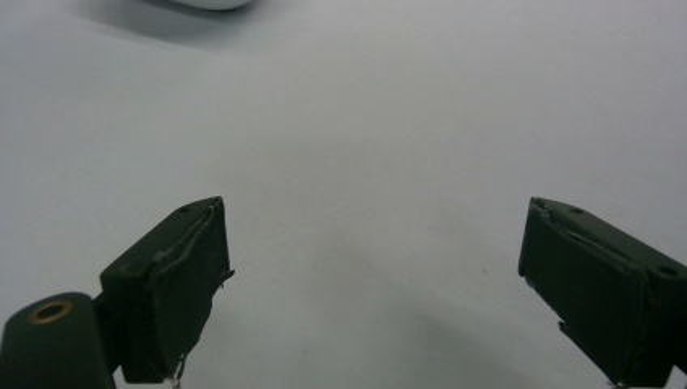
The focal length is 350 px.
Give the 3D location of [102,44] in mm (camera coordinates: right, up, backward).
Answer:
(-150, 93, -218)

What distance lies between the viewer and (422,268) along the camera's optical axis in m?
0.141

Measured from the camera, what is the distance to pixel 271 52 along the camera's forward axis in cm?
21.8

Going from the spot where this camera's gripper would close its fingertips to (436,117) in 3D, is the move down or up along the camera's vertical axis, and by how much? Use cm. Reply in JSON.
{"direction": "up", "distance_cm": 4.8}

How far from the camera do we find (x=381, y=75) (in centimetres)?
20.9

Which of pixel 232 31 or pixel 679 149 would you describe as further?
pixel 232 31

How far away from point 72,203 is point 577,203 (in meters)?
0.226

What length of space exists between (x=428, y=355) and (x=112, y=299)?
101mm

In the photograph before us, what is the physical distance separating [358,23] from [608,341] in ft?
0.750

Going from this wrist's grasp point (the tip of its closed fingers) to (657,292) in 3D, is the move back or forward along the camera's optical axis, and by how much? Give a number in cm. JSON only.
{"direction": "back", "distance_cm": 5.4}

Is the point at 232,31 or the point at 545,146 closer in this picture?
the point at 545,146

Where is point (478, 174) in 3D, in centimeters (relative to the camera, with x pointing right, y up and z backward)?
(6.5, 1.0, -16.8)

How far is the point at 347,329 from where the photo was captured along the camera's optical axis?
12.7 centimetres

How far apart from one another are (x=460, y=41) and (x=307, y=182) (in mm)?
151

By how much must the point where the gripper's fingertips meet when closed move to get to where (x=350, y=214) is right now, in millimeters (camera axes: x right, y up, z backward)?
(-5, -2, -42)

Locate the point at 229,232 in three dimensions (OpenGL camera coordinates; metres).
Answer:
(-0.048, -0.016, -0.148)

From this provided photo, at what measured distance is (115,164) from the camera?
16.6cm

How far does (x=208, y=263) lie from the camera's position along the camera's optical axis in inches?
3.26

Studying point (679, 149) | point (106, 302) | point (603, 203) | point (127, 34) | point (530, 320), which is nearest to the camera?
point (106, 302)

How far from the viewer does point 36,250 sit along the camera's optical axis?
0.140m

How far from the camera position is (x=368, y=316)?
130mm

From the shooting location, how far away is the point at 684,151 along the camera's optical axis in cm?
18.0

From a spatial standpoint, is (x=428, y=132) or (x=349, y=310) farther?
(x=428, y=132)

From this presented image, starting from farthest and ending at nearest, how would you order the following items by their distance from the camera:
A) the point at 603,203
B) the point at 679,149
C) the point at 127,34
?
the point at 127,34 → the point at 679,149 → the point at 603,203

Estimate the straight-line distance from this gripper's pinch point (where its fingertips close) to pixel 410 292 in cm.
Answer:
4.2

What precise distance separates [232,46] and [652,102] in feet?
0.827

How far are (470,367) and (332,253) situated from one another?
64mm
